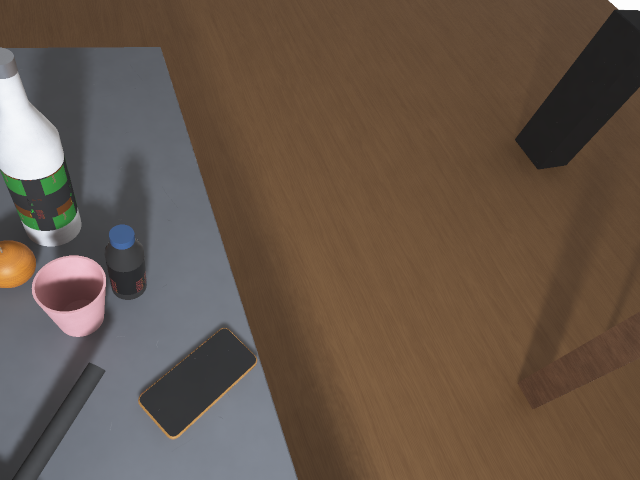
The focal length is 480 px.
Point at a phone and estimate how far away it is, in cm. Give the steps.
Pixel: (197, 383)
Opposite edges: (154, 420), (240, 341)
Span in the image = √((240 - 154)² + (420 - 341)²) = 117 px
True span ≈ 15.1 cm
Depth = focal length · true span / span in the image = 480 · 15.1 / 117 = 61.9 cm
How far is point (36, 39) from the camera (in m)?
2.263
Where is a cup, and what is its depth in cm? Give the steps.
Pixel: (72, 293)
Opposite edges: (49, 263), (102, 321)
Span in the image = √((102 - 49)² + (321 - 263)²) = 79 px
True span ≈ 10.0 cm
Depth = focal length · true span / span in the image = 480 · 10.0 / 79 = 60.8 cm
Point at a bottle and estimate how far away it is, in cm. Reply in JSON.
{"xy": [125, 263], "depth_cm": 62.4}
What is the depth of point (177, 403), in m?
0.626
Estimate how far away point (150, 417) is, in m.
0.613
